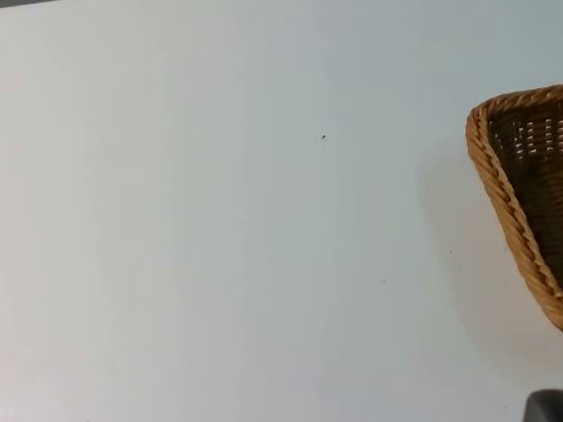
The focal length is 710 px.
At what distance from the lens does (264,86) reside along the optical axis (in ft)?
2.115

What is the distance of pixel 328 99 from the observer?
2.048ft

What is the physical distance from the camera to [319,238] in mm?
520

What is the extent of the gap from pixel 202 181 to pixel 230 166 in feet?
0.086

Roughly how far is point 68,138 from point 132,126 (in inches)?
2.15

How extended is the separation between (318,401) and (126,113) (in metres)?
0.330

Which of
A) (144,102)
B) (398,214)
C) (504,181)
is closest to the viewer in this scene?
(504,181)

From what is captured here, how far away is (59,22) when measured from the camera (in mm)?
746

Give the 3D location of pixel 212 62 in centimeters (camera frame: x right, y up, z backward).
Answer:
(-6.4, 13.9, -67.6)

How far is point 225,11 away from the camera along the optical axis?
73.1 centimetres

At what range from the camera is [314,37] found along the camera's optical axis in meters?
0.687

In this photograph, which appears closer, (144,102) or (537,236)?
(537,236)

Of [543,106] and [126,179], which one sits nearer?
[543,106]

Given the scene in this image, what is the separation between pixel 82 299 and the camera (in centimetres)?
50.5

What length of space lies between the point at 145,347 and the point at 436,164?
26.0 centimetres

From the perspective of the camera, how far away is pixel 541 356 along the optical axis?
0.437 meters

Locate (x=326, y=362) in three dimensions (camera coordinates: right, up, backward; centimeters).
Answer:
(2.9, -9.7, -45.1)

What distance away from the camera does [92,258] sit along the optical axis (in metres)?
0.530

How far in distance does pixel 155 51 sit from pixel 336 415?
416 mm

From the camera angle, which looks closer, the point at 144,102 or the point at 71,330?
the point at 71,330

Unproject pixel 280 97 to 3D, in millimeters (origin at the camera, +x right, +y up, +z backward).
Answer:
(0, 100, -632)

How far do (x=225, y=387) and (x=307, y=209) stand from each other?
156 mm

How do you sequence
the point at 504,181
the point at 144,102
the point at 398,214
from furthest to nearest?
the point at 144,102 > the point at 398,214 > the point at 504,181
